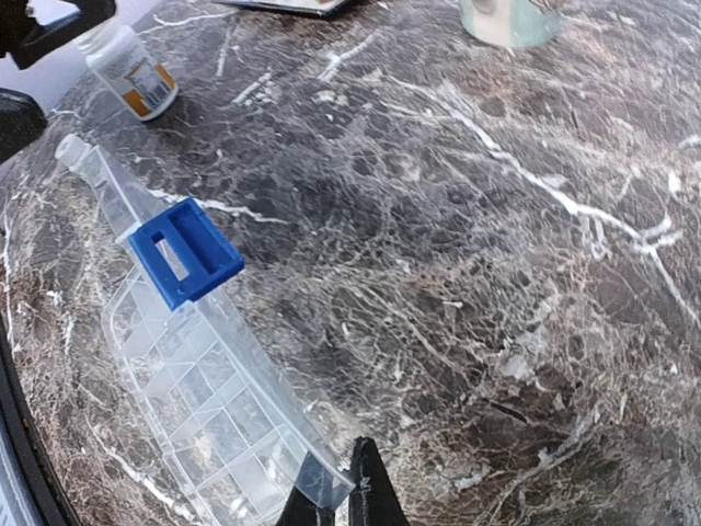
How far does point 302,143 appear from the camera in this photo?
0.739ft

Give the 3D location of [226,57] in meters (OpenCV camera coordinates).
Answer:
(-0.106, -0.192, 0.303)

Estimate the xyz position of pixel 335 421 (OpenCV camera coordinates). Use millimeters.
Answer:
(-2, 69, 155)

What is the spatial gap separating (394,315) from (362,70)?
173 millimetres

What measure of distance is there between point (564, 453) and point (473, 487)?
0.132ft

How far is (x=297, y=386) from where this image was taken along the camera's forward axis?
0.546 ft

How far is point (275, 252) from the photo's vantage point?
0.199 m

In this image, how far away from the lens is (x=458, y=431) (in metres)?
0.139

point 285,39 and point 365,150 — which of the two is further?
point 285,39

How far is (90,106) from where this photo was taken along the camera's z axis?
37.5 centimetres

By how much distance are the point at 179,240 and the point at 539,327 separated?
142 mm

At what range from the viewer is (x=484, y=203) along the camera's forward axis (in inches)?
6.87

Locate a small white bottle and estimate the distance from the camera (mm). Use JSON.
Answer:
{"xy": [131, 68], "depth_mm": 250}

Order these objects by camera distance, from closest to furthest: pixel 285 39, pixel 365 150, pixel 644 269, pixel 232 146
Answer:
pixel 644 269 → pixel 365 150 → pixel 232 146 → pixel 285 39

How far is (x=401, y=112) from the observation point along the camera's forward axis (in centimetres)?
21.3

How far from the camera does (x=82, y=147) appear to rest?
10.15 inches

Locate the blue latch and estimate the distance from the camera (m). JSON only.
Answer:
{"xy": [186, 252], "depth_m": 0.080}

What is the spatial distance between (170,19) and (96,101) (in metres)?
0.158

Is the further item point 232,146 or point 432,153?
point 232,146
